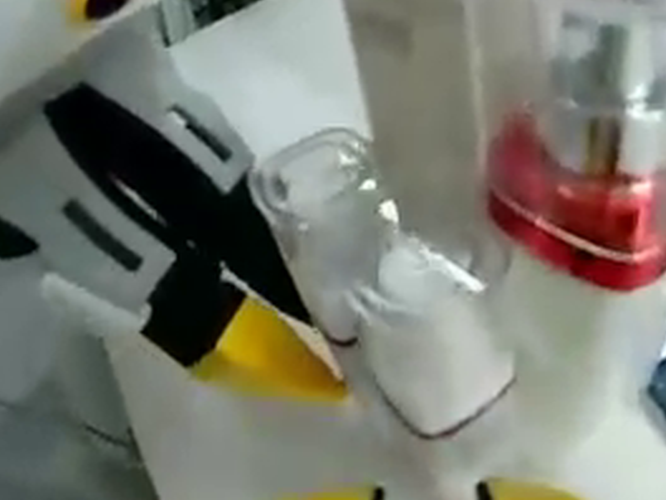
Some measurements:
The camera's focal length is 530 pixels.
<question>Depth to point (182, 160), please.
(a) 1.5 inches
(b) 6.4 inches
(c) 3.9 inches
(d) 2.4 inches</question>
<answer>(b) 6.4 inches</answer>
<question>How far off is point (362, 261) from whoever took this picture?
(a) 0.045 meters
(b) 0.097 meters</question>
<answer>(b) 0.097 meters</answer>
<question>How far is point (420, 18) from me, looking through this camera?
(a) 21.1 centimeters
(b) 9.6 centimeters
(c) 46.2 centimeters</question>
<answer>(b) 9.6 centimeters</answer>
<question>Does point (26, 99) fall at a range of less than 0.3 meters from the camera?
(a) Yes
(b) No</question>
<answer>(a) Yes</answer>
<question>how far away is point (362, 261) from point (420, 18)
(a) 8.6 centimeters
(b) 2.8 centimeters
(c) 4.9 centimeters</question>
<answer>(c) 4.9 centimeters</answer>
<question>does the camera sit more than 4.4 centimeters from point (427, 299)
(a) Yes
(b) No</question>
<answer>(a) Yes</answer>
